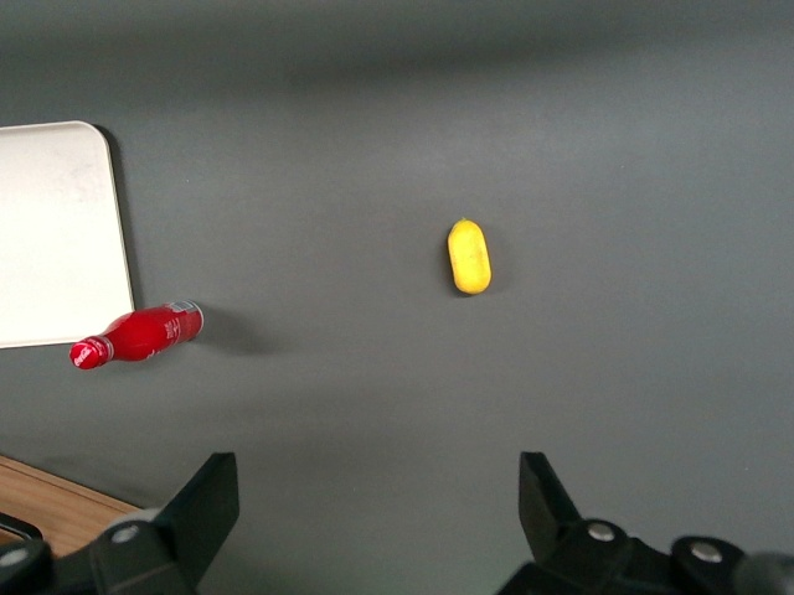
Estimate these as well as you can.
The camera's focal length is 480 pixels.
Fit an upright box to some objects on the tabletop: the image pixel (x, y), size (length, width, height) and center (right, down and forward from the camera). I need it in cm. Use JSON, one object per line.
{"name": "red bottle", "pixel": [139, 335], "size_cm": [5.1, 4.6, 18.0], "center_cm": [-26.5, 3.4, 51.8]}

